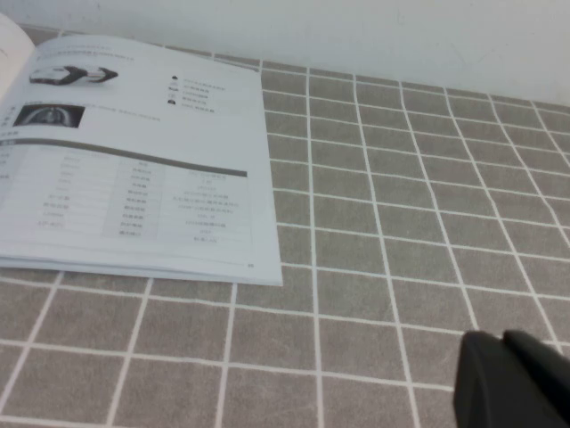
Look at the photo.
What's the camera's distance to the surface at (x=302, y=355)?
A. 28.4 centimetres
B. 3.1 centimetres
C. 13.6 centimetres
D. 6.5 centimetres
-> A.
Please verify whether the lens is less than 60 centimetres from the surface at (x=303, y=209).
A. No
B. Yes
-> B.
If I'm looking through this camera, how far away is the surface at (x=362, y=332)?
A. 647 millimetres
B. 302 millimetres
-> B.
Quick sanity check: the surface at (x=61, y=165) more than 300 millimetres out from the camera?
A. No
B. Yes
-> B.
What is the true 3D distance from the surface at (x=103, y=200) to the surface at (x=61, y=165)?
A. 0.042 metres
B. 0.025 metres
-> A.
